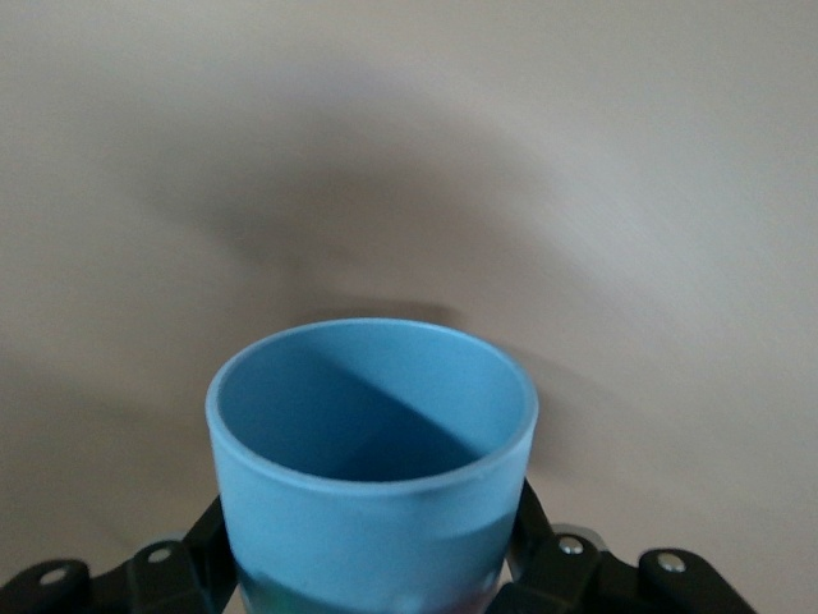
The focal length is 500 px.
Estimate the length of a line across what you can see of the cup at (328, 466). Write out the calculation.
Actual size ≈ 6.6 cm
Endpoints: (215, 466), (525, 466)
Size in the image = 525 - 215 = 310 px
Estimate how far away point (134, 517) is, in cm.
19.5
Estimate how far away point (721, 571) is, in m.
0.17
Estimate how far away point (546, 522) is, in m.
0.12
